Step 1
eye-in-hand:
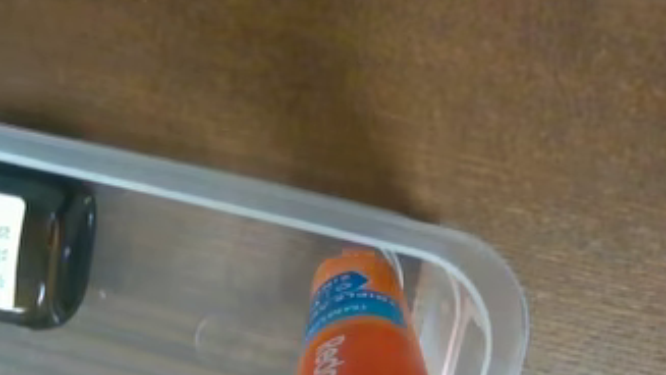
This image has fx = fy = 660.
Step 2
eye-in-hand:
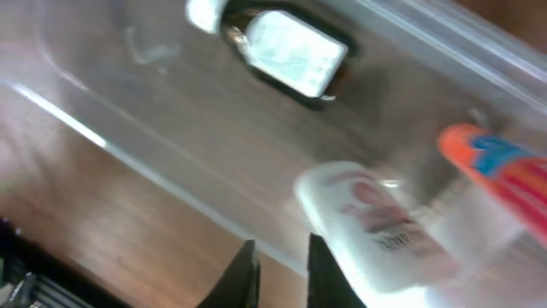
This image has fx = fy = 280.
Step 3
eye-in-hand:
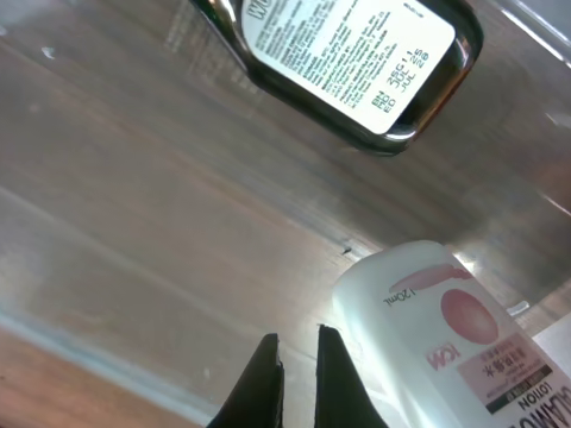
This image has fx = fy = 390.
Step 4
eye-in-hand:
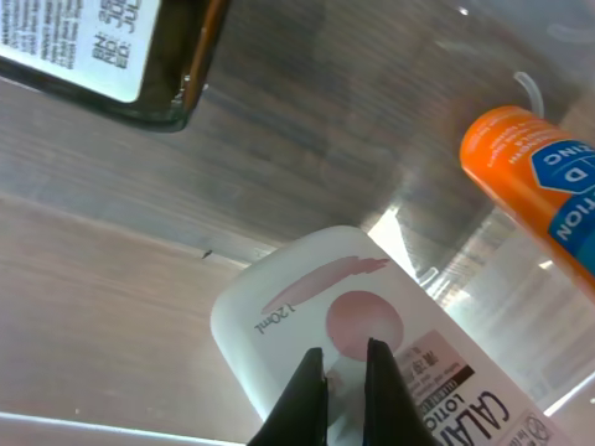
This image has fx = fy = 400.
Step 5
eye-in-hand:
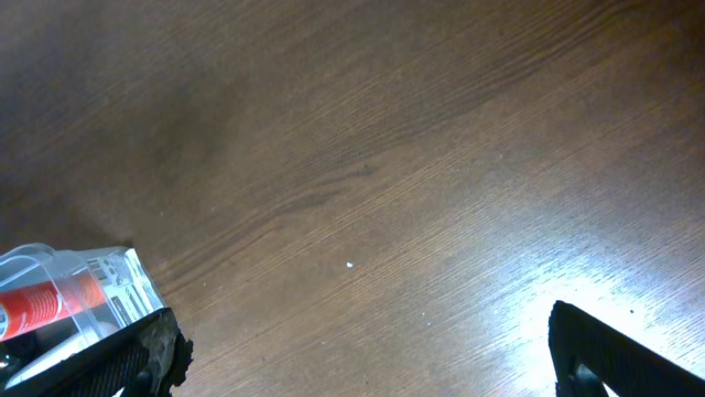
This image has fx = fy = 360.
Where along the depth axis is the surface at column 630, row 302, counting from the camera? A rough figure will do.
The surface at column 630, row 302 is at a depth of 308 millimeters.
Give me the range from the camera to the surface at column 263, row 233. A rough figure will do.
In camera coordinates, the surface at column 263, row 233 has a depth of 320 millimeters.
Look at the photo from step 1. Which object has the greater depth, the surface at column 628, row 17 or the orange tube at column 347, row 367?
Of the surface at column 628, row 17 and the orange tube at column 347, row 367, the one sitting further away is the surface at column 628, row 17.
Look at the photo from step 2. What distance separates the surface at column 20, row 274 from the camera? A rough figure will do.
As far as I can tell, the surface at column 20, row 274 is 352 millimeters from the camera.
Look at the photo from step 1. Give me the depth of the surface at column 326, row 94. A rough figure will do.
The estimated depth of the surface at column 326, row 94 from the camera is 226 millimeters.
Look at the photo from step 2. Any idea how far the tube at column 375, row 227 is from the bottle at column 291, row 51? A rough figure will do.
Taking depth into account, the tube at column 375, row 227 and the bottle at column 291, row 51 are 116 millimeters apart.
